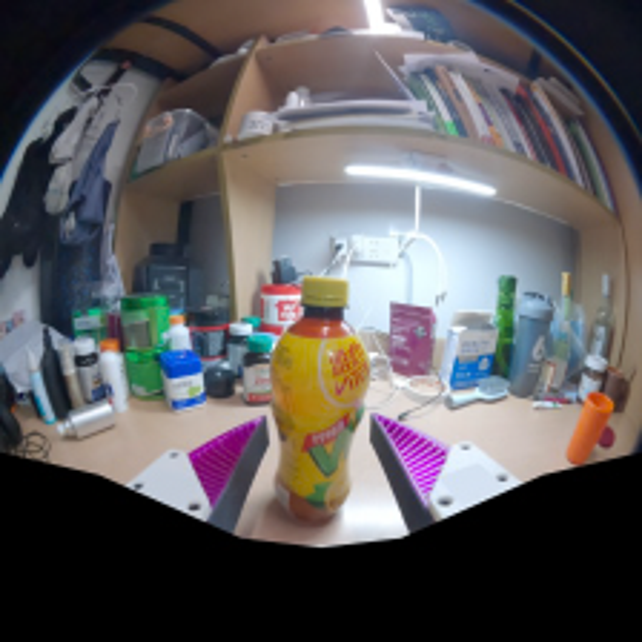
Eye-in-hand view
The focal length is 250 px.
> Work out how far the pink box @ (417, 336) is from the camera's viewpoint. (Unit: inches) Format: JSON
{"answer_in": 20.0}
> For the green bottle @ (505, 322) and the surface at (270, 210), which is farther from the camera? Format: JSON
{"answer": "surface at (270, 210)"}
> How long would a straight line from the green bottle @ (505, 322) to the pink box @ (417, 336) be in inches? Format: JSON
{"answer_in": 8.6}
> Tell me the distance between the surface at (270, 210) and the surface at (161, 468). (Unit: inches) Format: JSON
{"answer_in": 25.3}
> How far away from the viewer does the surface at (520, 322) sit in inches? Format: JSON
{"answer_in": 15.6}
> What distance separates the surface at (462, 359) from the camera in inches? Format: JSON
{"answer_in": 17.6}
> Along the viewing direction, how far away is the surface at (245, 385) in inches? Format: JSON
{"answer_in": 14.8}
